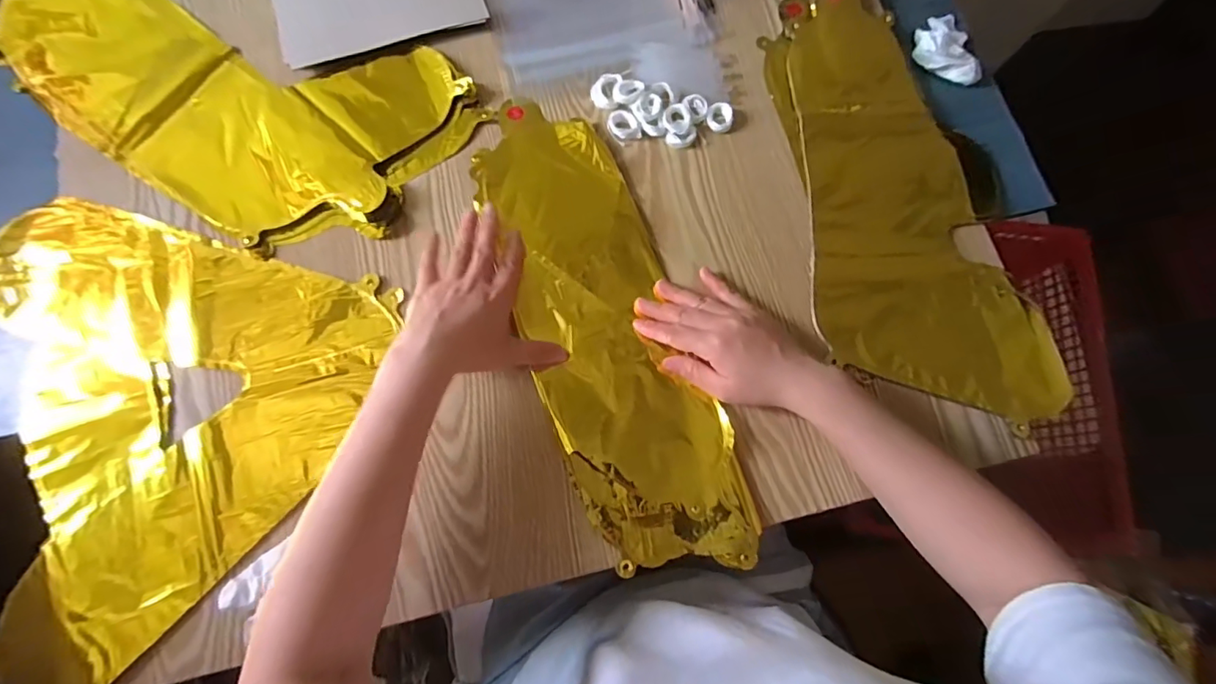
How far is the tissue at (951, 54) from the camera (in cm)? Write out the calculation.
Edges: (951, 14), (951, 82)
Actual size ~ 6.9 cm
Size in pixels = 82 - 14 = 68 px
Focal length ~ 530 px
Depth = focal length * actual size / size in pixels = 530 * 6.9 / 68 = 53.8 cm
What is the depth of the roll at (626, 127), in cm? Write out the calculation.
Edges: (606, 126), (640, 126)
Actual size ~ 3.2 cm
Size in pixels = 640 - 606 = 34 px
Depth = focal length * actual size / size in pixels = 530 * 3.2 / 34 = 49.9 cm
